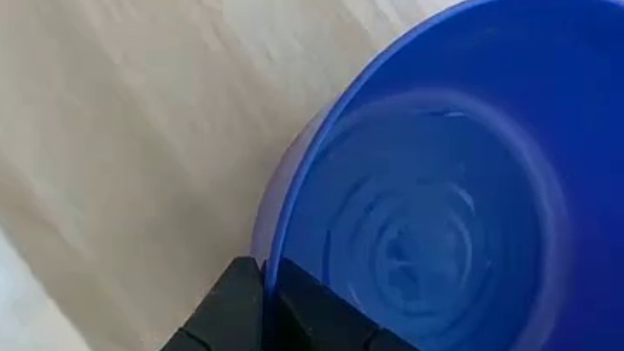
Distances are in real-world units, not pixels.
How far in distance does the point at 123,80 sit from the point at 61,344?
0.18m

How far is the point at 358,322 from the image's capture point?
0.08 metres

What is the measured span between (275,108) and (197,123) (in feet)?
0.07

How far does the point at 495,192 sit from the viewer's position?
160 millimetres

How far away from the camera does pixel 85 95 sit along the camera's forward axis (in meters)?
0.14

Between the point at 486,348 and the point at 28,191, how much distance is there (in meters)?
0.13

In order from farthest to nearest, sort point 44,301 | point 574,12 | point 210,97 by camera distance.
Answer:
point 44,301
point 210,97
point 574,12

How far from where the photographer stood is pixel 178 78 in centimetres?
14.4

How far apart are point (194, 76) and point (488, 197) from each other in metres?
0.09

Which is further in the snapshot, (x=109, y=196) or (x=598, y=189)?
(x=598, y=189)

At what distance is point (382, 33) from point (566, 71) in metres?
0.05

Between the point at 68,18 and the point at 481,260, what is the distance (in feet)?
0.41

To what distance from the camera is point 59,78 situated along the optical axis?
132mm

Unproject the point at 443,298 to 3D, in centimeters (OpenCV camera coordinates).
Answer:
(3.4, 3.3, 15.7)

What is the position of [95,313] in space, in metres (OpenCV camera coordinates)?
(-0.055, 0.035, 0.135)

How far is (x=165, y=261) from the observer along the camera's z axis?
5.59 inches

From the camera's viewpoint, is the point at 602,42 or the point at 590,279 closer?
the point at 602,42

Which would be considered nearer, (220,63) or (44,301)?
(220,63)

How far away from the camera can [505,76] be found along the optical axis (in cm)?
14.7

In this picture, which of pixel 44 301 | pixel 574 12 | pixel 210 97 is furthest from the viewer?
pixel 44 301

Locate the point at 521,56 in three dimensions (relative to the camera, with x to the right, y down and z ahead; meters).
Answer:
(0.047, -0.027, 0.140)

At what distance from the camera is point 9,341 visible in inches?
10.02

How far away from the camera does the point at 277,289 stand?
90 millimetres
